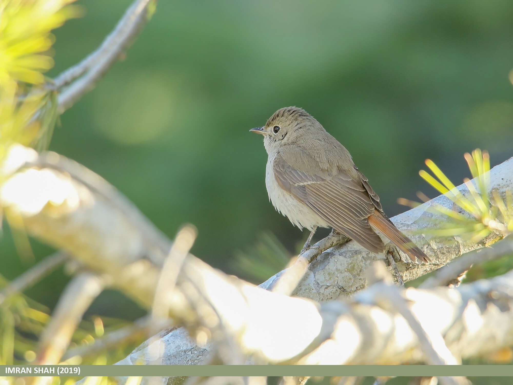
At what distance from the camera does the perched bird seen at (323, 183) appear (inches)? 17.3 in.
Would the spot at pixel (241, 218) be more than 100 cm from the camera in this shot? No.
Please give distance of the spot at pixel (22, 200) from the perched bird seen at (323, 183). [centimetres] 25.4 cm.
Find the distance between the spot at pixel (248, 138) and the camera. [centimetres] 56.1 cm.
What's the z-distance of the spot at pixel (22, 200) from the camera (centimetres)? 20.7 cm.
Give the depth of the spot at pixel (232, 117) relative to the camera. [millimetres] 557 mm.
